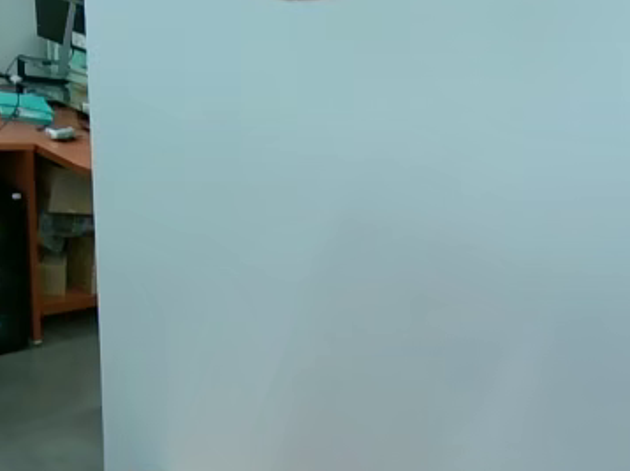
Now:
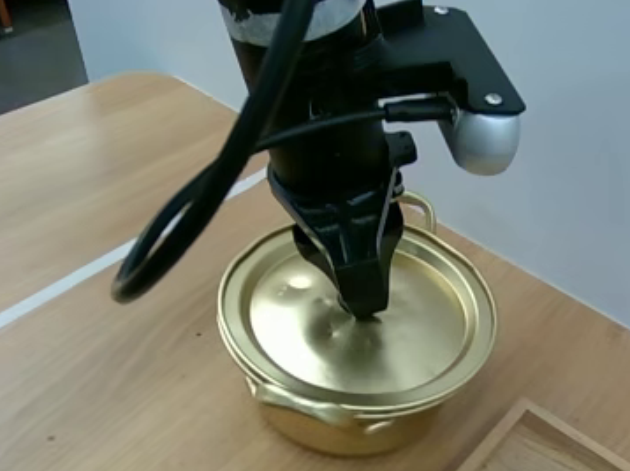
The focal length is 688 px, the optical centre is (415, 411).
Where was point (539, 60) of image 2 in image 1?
out of view
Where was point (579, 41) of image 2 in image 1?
out of view
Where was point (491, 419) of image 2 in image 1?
out of view
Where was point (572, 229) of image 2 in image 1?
out of view
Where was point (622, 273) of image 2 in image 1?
out of view
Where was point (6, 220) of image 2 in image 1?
out of view
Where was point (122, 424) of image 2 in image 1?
out of view
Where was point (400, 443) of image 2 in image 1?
out of view
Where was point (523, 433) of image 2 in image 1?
out of view
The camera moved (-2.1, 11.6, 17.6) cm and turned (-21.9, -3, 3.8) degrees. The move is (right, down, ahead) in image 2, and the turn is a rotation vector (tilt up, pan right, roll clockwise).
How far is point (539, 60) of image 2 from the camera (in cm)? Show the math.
Same point in image 1: out of view, so can't triangulate
Depth by eye ≈ 47.1 cm
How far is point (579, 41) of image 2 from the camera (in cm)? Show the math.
Same point in image 1: out of view, so can't triangulate
Depth by eye ≈ 44.7 cm
